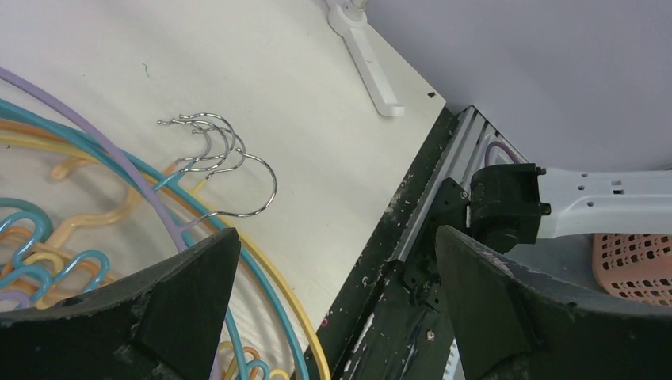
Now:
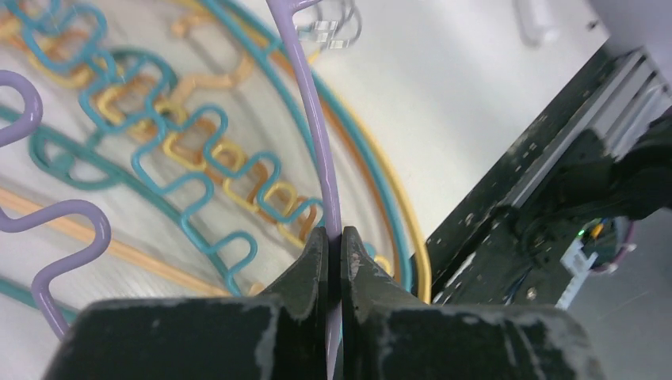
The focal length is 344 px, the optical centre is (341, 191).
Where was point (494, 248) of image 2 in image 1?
[390, 303]
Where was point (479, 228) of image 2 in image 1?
[375, 287]
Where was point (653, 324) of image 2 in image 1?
hidden
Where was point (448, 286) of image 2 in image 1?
[355, 352]
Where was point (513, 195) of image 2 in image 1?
[398, 251]
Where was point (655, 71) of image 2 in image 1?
[487, 120]
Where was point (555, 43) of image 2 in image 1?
[404, 115]
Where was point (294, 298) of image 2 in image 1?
on the gripper
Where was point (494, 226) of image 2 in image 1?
[387, 282]
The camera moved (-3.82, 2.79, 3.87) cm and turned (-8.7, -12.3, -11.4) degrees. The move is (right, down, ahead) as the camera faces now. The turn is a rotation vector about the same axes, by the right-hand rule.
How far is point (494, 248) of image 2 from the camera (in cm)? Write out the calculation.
Match in image 1: (390, 303)
Lens distortion: small
With the camera's turn undone = (390, 303) rotated by (8.7, 12.3, 11.4) degrees = (446, 266)
Parallax in x = 446 - 494 = -48 px
Pixels from centre = 446 - 341 = 105 px
Depth = (focal length · move right - pixels from centre · move ahead) / parallax = (344 · (-3.82) - 105 · 3.87) / (-48) = (-1314.08 - 406.35) / (-48) = -1720.43 / (-48) = 35.8 cm
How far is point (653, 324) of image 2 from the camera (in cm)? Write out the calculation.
Match in image 1: hidden, so can't triangulate
Estimated depth ≈ 41.9 cm
